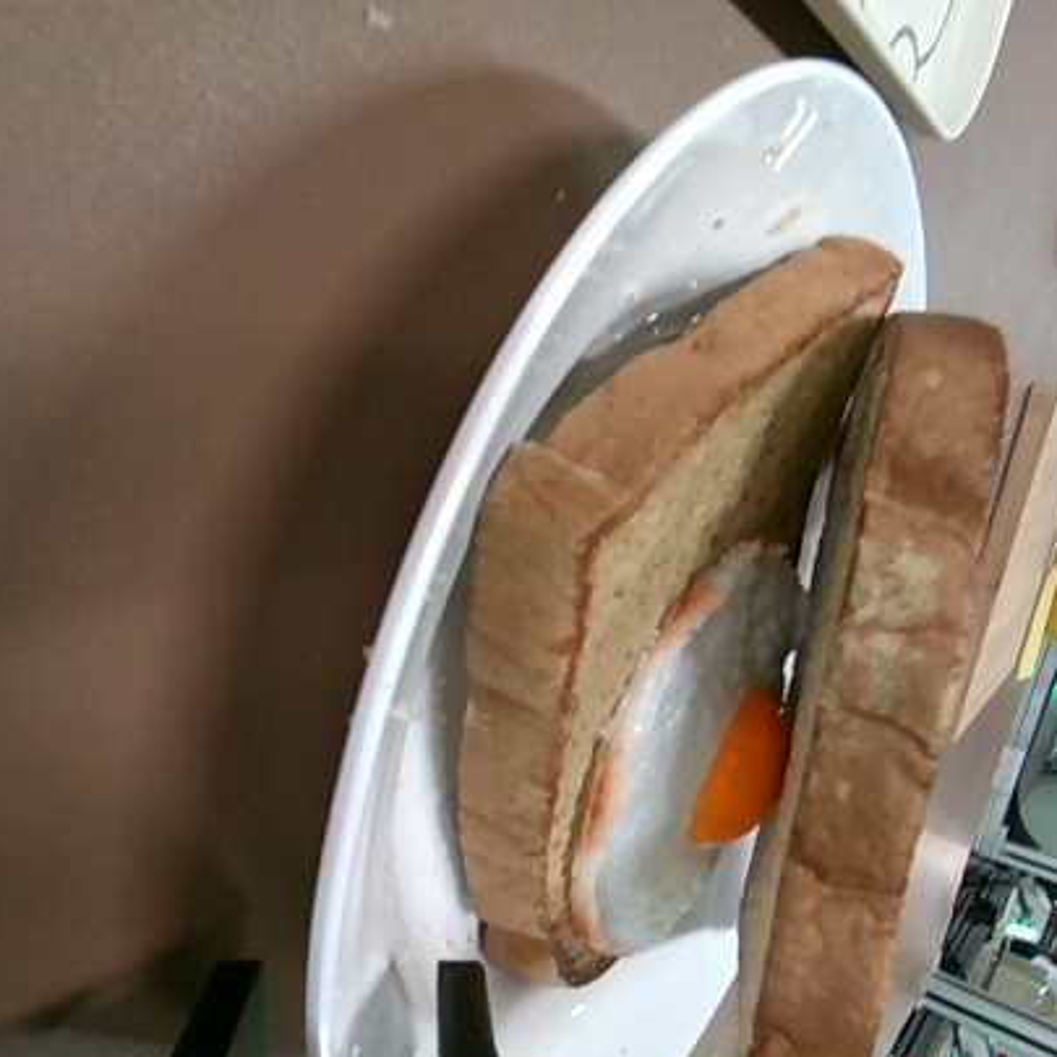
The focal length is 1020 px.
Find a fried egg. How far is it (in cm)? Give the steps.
Pixel: (719, 758)
Edge pixels: (596, 944), (792, 566)
Apparent size = √((792 − 596)² + (944 − 566)²) = 426 px
True size ≈ 7.6 cm
Distance = focal length × true size / apparent size = 1020 × 7.6 / 426 = 18.2 cm
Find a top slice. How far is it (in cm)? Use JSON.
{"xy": [901, 703], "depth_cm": 14.9}
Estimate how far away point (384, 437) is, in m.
0.147
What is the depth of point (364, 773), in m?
0.115
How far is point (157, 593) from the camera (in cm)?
12.3
